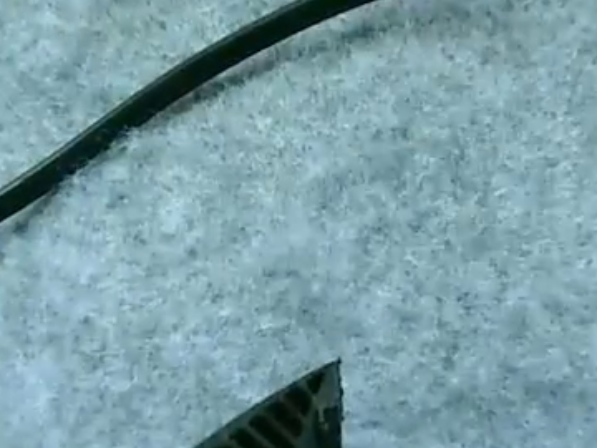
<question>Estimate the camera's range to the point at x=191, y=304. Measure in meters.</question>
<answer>0.140</answer>
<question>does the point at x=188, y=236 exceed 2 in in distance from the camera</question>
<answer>Yep.</answer>
